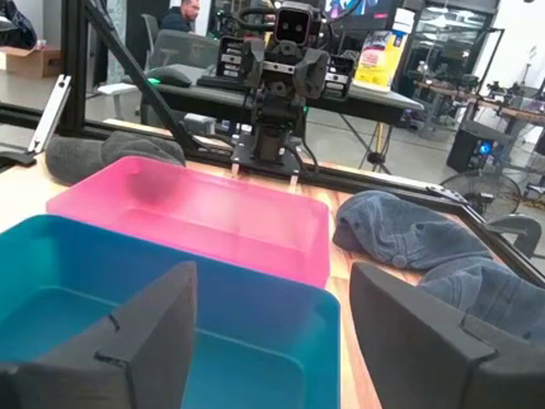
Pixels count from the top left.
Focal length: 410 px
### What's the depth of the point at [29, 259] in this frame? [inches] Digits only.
12.7

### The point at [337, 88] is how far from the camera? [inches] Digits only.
23.0

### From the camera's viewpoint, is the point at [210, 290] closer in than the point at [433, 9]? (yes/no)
yes

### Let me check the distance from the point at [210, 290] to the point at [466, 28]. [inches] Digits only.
210.4

